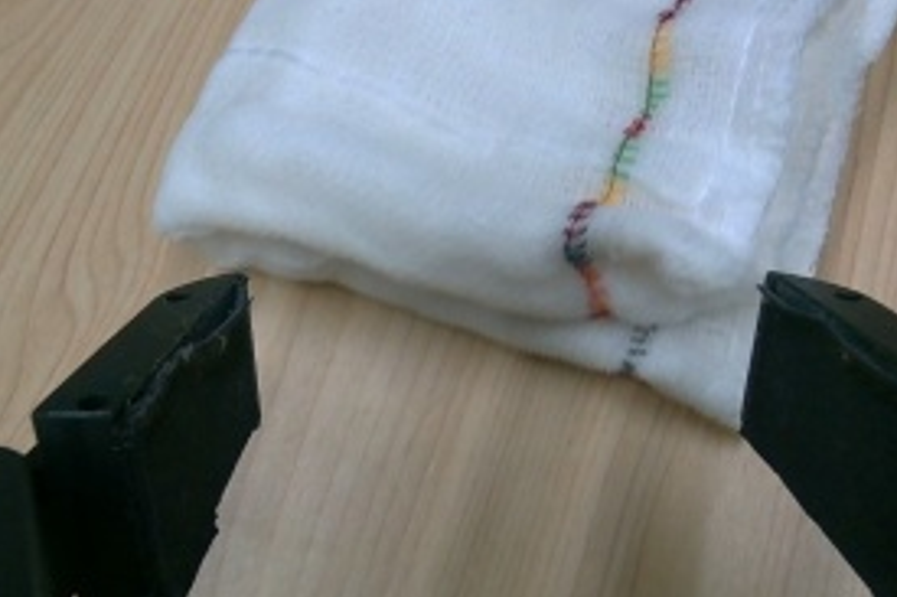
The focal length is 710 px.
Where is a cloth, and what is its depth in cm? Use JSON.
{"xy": [513, 135], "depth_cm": 13.6}
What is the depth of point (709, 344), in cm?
13.1
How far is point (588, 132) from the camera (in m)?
0.13
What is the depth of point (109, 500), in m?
0.07
